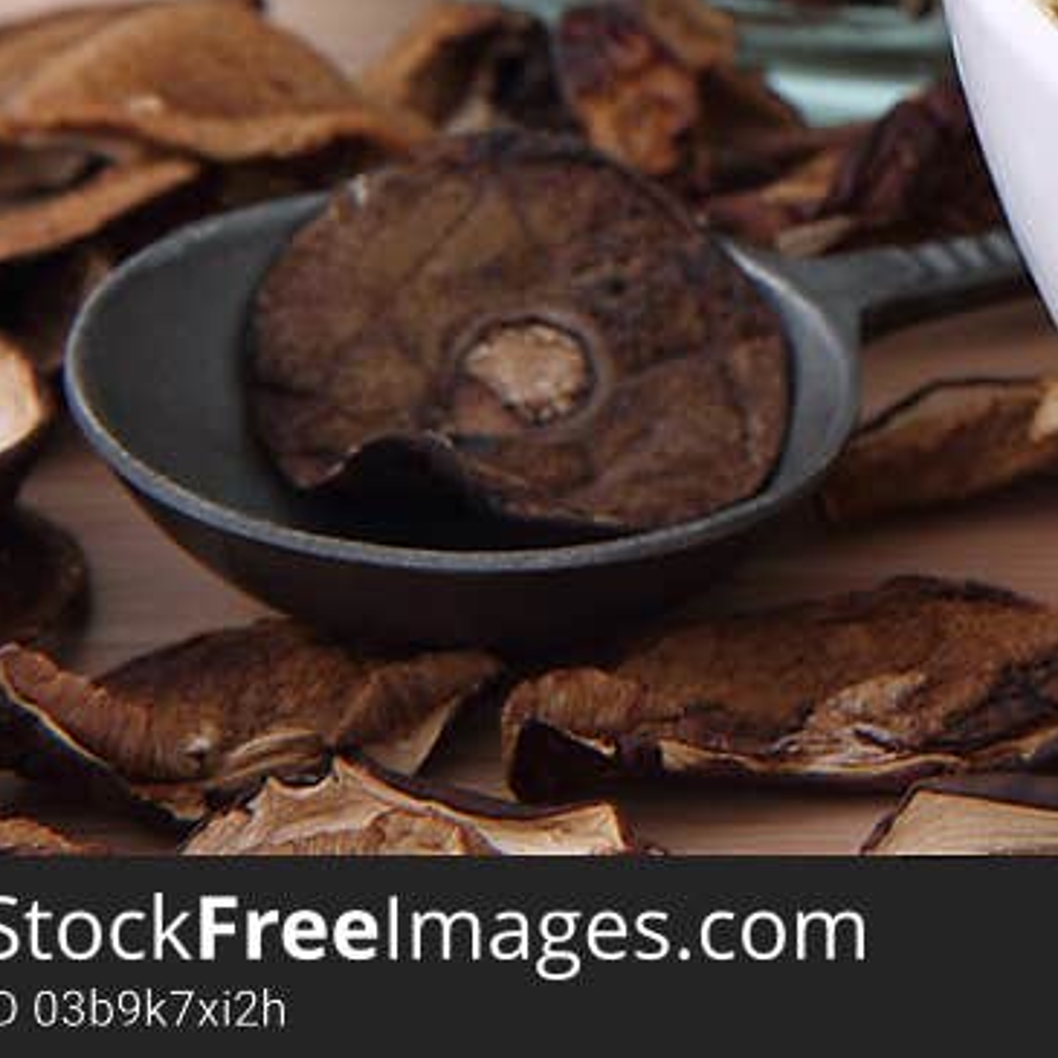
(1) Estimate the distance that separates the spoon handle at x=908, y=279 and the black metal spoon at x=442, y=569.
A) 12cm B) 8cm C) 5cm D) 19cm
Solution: C) 5cm
